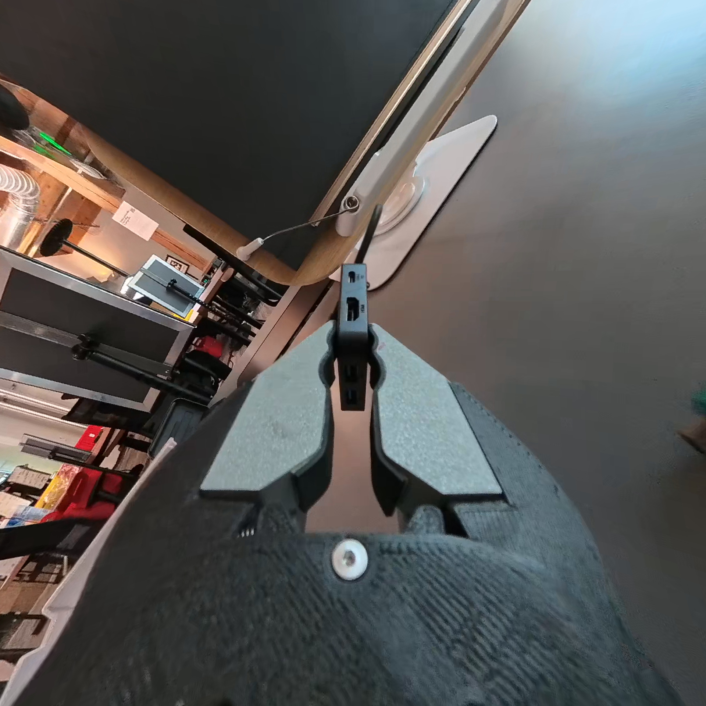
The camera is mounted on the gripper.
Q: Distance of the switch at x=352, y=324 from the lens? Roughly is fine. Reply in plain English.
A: 12 centimetres or so.
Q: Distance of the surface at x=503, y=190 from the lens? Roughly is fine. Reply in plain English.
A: 25 centimetres or so.
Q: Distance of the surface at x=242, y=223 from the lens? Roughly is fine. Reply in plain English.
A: 22 centimetres or so.
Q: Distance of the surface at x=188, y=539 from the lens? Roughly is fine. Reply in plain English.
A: 6 centimetres or so.
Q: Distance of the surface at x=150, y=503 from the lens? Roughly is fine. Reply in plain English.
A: 6 centimetres or so.
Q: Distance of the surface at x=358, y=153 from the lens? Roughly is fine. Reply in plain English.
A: 22 centimetres or so.
